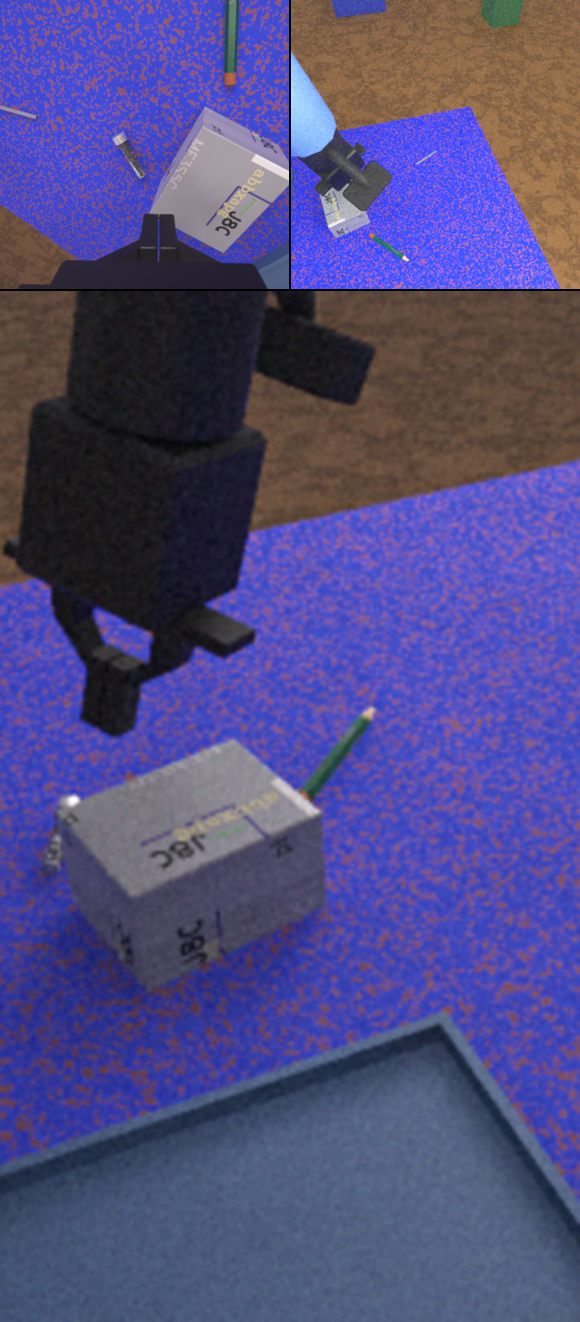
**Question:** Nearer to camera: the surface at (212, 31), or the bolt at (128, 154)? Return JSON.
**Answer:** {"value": "surface at (212, 31)"}

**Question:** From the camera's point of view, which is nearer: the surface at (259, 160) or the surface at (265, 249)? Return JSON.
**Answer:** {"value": "surface at (259, 160)"}

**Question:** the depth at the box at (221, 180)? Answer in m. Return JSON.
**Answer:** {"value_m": 0.145}

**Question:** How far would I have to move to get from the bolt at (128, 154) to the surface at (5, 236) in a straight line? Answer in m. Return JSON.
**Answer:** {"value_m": 1.644}

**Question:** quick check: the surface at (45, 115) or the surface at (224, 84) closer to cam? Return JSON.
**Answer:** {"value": "surface at (224, 84)"}

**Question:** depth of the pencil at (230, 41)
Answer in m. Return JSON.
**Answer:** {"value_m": 0.146}

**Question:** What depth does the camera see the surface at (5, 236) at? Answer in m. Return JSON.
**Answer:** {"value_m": 1.480}

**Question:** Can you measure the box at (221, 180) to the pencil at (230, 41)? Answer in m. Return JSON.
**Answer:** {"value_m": 0.091}

